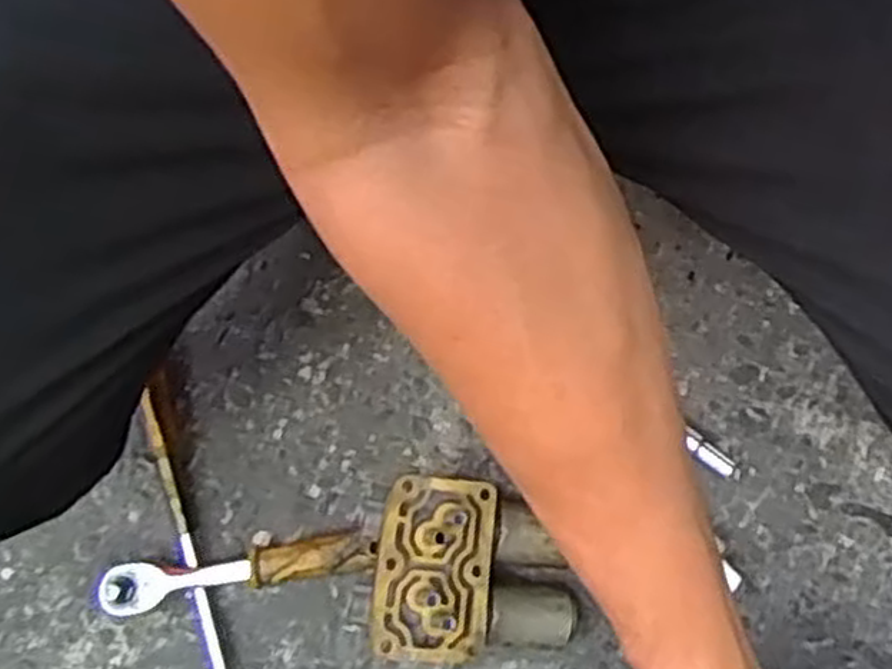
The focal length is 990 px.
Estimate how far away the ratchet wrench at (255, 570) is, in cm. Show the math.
Opposite edges: (96, 596), (373, 540)
Real size parallel to the image plane ≈ 17.8 cm
Apparent size = √((373 − 96)² + (596 − 540)²) = 283 px
Depth = focal length × real size ÷ apparent size = 990 × 17.8 ÷ 283 = 62.3 cm
